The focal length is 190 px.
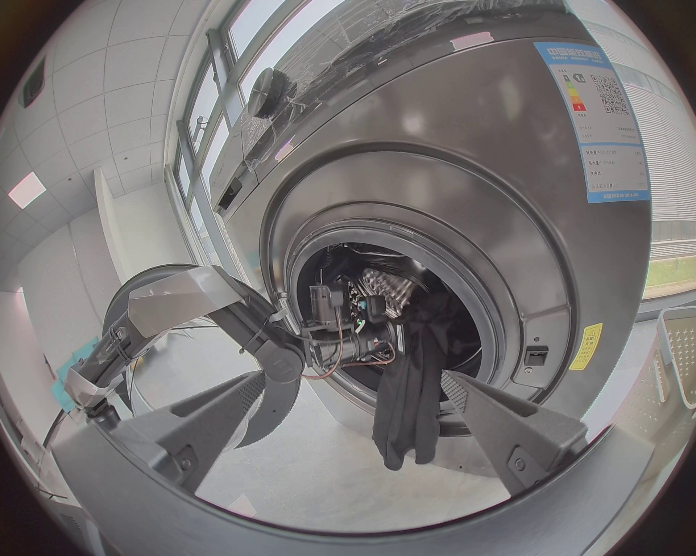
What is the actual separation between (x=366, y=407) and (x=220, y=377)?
123.5 cm

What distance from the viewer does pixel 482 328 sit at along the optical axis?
0.147 m

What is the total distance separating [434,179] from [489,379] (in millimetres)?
210

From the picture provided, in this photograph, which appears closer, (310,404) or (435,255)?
(435,255)

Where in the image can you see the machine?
(406, 391)

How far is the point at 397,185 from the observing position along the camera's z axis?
13.8cm

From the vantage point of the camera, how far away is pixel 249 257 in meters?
0.346

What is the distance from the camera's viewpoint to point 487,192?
102mm

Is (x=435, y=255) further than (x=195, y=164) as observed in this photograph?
No

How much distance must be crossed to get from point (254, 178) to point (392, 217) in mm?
195

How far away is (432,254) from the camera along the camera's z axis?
0.146 m

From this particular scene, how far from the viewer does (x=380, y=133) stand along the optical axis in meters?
0.120

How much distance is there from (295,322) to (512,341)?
1.087ft

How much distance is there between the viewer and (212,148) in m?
1.503

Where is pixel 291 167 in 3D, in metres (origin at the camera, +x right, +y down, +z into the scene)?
(-0.060, -0.119, 0.181)

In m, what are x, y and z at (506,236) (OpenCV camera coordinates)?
(0.111, -0.029, 0.107)

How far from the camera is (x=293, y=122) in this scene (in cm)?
14.8
